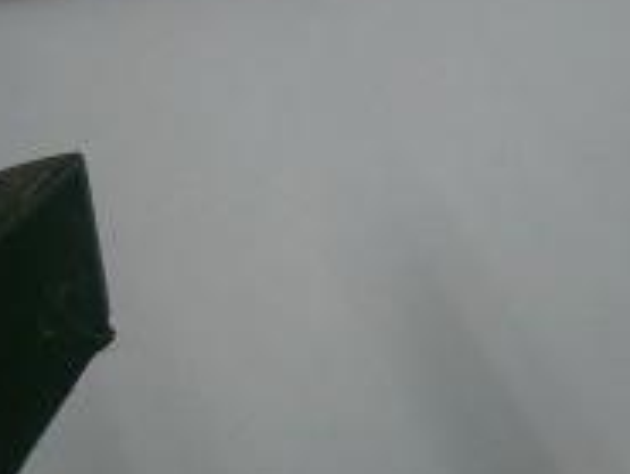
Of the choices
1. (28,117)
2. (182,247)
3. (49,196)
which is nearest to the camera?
(49,196)

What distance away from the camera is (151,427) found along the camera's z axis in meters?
0.18

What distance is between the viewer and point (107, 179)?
0.712 ft

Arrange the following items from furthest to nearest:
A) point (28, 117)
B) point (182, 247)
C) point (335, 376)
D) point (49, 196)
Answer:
point (28, 117) → point (182, 247) → point (335, 376) → point (49, 196)

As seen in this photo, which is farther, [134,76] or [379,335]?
[134,76]

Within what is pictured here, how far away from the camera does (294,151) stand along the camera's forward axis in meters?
0.21

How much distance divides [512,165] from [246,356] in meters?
0.09

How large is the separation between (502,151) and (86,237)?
147 mm

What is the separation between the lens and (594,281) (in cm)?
18.7

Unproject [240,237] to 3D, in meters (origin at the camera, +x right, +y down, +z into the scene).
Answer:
(-0.019, 0.000, 0.205)

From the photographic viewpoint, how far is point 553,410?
0.17 meters

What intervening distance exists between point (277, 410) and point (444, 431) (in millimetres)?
40

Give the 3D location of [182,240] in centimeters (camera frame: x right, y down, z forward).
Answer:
(-3.5, 0.1, 20.6)

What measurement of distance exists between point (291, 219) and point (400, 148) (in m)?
0.04

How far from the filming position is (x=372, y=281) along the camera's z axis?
0.638 feet

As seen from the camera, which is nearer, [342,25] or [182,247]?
[182,247]

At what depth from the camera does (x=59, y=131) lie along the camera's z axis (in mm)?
226

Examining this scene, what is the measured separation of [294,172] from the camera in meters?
0.21

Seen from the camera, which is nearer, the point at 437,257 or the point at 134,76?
the point at 437,257

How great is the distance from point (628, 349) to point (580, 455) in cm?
2.9

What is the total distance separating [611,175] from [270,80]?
10.5 cm

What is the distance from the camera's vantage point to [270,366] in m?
0.19

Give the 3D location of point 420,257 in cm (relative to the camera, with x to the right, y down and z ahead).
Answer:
(2.8, 0.5, 19.6)
